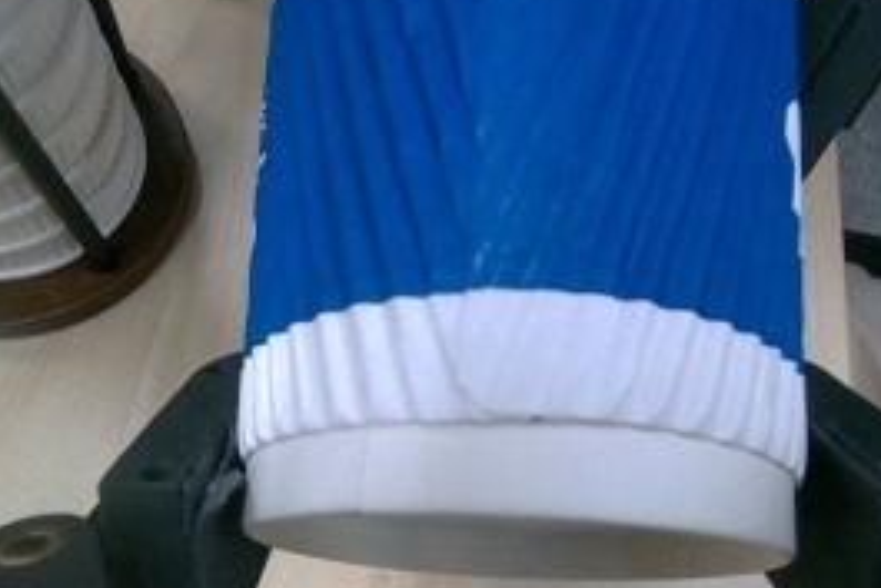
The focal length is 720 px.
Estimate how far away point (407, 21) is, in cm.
6.2
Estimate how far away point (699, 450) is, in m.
0.060
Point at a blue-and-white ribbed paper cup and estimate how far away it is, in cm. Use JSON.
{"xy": [523, 383], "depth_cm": 5.6}
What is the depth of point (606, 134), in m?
0.060
